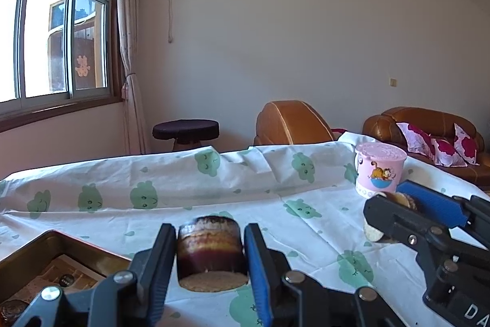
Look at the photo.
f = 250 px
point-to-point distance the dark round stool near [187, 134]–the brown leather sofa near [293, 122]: 97.6 centimetres.
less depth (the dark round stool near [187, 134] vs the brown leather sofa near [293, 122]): The brown leather sofa.
